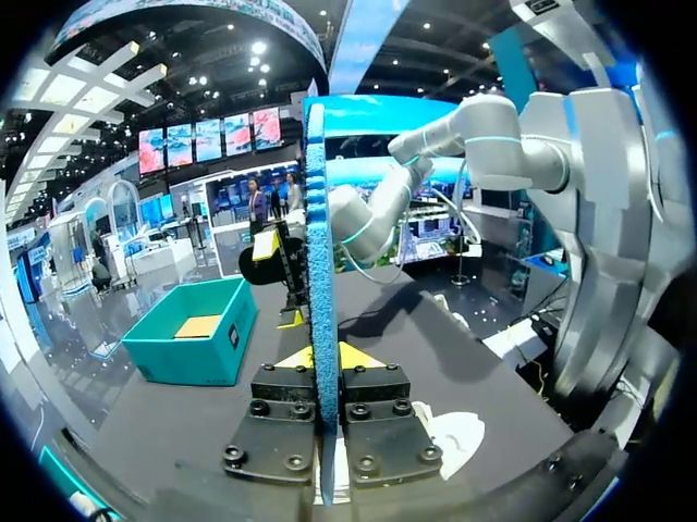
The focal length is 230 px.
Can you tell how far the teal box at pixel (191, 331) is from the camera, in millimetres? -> Estimated at 636 mm.
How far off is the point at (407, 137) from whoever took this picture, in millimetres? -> It's 567 mm away.
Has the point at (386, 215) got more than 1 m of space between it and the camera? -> no
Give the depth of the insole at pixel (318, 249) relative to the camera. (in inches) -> About 2.9 in.
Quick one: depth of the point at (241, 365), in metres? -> Estimated at 0.500 m.
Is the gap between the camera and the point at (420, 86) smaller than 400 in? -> yes
